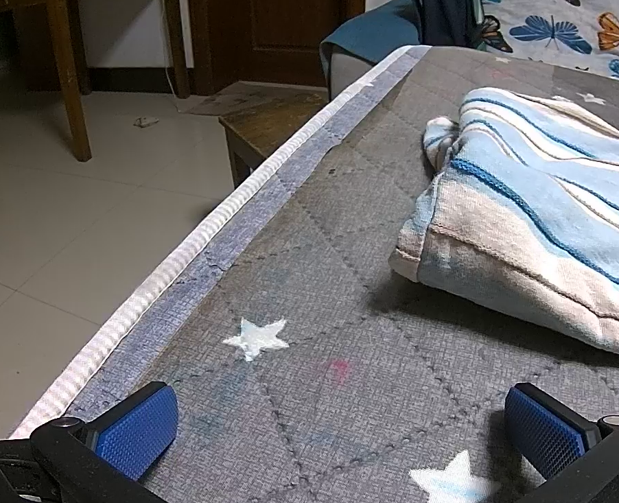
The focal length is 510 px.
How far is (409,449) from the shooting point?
0.157 m

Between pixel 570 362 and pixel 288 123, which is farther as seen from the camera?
pixel 288 123

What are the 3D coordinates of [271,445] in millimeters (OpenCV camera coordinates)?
(-13, 64, 161)

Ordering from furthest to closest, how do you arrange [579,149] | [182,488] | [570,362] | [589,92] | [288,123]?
[288,123] → [589,92] → [579,149] → [570,362] → [182,488]

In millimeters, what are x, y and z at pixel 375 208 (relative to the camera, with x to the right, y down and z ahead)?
(35, -24, 277)

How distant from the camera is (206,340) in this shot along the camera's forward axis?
20.2cm

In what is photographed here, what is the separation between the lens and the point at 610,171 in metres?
0.261

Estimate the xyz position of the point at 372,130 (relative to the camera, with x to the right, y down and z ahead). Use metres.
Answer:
(0.045, -0.088, 0.366)

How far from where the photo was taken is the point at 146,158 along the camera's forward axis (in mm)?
2102

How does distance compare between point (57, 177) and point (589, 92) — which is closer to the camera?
point (589, 92)

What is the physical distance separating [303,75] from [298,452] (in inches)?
110.30

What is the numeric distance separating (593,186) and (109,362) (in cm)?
25.5

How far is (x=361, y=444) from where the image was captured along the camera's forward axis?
6.29 inches

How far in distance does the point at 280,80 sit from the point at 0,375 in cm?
222.9

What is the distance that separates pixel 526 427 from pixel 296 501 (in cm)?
7.2

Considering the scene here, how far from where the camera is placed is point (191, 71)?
2814 millimetres

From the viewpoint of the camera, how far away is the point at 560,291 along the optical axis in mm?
174

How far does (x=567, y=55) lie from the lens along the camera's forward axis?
4.956 feet

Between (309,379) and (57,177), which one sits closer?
(309,379)

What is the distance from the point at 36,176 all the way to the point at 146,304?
222.1cm

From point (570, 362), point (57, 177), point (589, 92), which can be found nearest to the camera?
point (570, 362)

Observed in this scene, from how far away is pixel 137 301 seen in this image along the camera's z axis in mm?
216

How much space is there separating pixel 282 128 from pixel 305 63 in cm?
173.7
